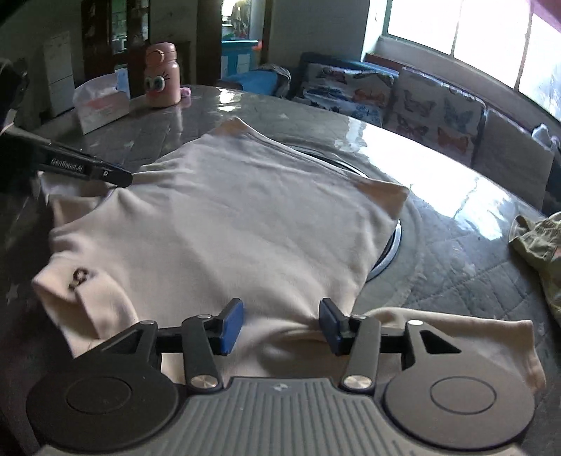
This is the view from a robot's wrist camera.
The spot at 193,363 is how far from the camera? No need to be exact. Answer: 0.06 m.
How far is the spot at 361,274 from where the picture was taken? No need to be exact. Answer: 0.20 m.
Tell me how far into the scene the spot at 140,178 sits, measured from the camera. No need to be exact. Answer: 0.26 m.
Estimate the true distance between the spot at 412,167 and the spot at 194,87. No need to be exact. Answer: 0.61 m.
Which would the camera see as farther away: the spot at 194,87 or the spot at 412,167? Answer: The spot at 194,87.
